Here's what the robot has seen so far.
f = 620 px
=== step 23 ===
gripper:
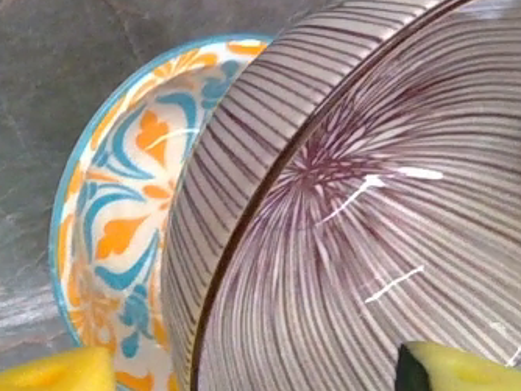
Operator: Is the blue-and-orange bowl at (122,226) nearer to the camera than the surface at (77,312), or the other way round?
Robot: the surface at (77,312)
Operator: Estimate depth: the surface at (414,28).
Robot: about 8.3 cm
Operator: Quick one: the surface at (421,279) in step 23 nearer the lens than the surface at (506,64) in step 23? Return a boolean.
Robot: false
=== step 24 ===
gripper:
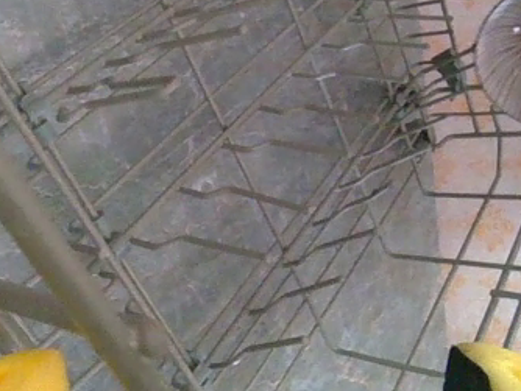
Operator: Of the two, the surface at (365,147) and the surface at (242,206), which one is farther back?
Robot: the surface at (365,147)
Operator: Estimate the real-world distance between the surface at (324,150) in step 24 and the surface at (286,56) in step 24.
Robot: about 8.8 cm
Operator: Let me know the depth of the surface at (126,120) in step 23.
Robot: about 21.1 cm
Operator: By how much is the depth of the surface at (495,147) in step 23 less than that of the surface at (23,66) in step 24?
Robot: 16.6 cm
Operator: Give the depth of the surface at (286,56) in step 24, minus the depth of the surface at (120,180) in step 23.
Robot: 27.1 cm
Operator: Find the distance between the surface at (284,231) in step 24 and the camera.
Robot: about 48.4 cm
